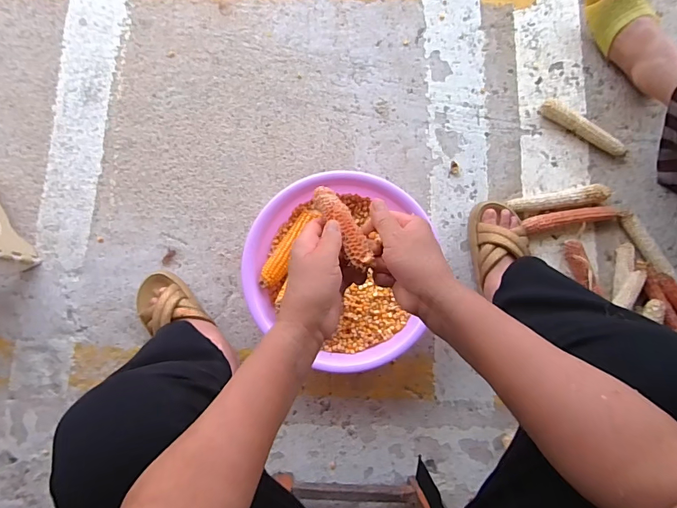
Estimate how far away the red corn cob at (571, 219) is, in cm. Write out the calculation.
Opposite edges: (522, 227), (620, 210)
Actual span ≈ 19.3 cm
Apparent span = √((620 − 522)² + (227 − 210)²) = 99 px
Focal length ≈ 400 px
Distance from the camera = focal length × actual span ÷ apparent span = 400 × 19.3 ÷ 99 = 78.0 cm
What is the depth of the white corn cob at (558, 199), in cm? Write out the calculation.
Opposite edges: (506, 206), (610, 192)
Actual span ≈ 20.8 cm
Apparent span = √((610 − 506)² + (206 − 192)²) = 105 px
Distance from the camera = focal length × actual span ÷ apparent span = 400 × 20.8 ÷ 105 = 79.2 cm
